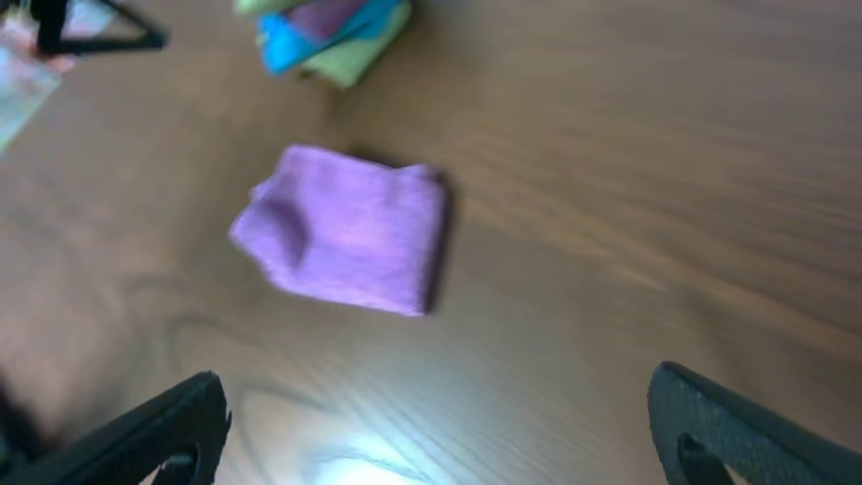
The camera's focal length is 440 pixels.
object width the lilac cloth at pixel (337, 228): 155 millimetres
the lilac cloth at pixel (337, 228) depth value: 335 millimetres
